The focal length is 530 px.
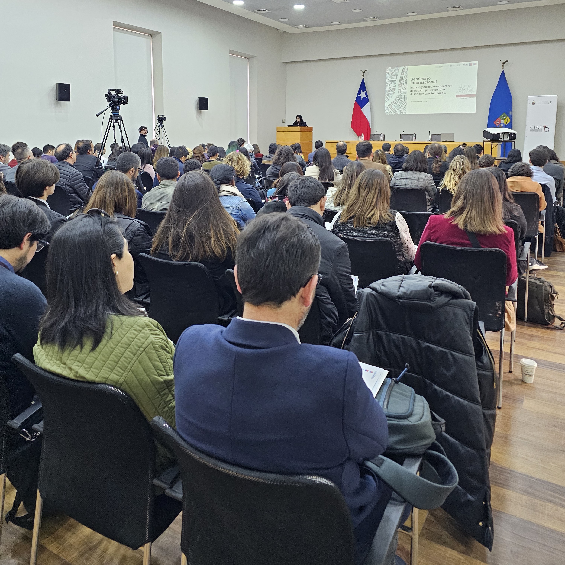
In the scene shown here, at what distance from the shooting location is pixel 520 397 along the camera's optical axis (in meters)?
2.89

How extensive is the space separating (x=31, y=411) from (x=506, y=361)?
282cm

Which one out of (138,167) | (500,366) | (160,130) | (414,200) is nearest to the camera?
(500,366)

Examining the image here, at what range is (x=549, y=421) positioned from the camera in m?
2.64

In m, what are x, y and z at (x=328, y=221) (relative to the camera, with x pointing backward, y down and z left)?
(-4.79, -0.55, -0.42)

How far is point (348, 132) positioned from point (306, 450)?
14.4m

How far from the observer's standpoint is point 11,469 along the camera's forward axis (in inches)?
69.7

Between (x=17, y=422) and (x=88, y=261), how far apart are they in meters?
0.56

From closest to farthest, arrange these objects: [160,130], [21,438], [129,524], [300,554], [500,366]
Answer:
[300,554]
[129,524]
[21,438]
[500,366]
[160,130]

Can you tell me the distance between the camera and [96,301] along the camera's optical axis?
1427mm

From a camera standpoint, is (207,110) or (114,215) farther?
(207,110)

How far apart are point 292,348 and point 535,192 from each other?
176 inches

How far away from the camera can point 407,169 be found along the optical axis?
5.97 metres

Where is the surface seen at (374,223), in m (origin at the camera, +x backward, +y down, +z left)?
(-3.18, -0.36, -0.55)

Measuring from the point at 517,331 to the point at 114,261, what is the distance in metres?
3.20

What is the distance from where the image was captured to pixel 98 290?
144 centimetres

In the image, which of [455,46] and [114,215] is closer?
[114,215]

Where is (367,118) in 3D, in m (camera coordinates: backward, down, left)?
(-14.04, -4.37, -2.26)

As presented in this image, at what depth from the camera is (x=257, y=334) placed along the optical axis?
1065mm

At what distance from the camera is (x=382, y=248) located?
118 inches

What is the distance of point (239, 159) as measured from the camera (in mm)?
5410

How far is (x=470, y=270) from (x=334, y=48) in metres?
13.0

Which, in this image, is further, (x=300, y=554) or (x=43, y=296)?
(x=43, y=296)
